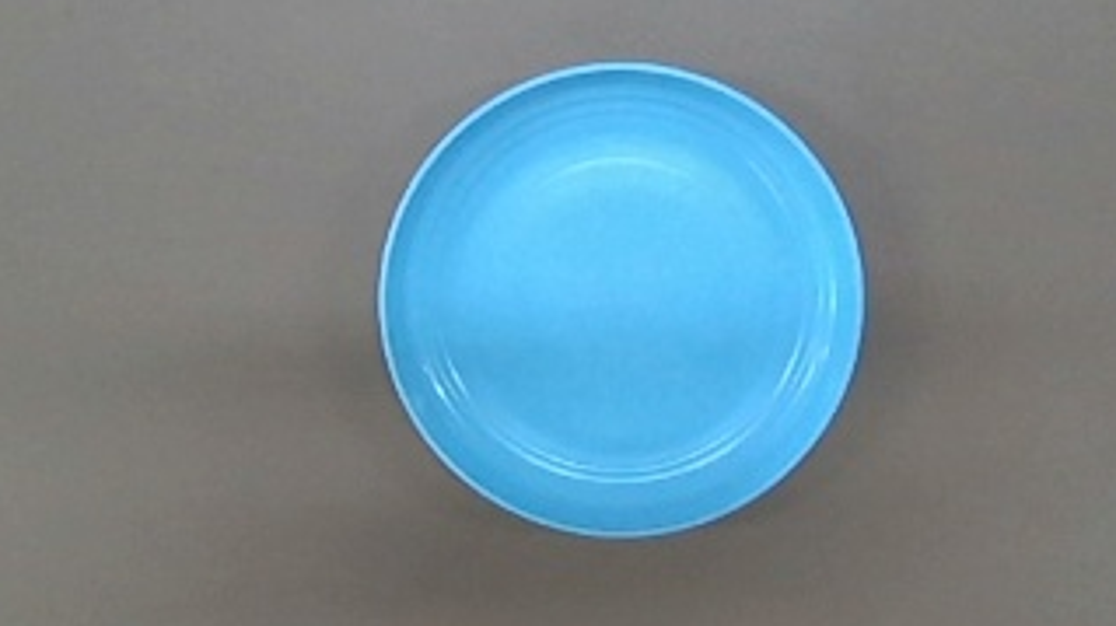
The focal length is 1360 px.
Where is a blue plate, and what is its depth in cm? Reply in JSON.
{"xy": [620, 306], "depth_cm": 56.7}
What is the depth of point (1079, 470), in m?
0.587
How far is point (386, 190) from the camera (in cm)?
56.7
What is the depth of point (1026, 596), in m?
0.599
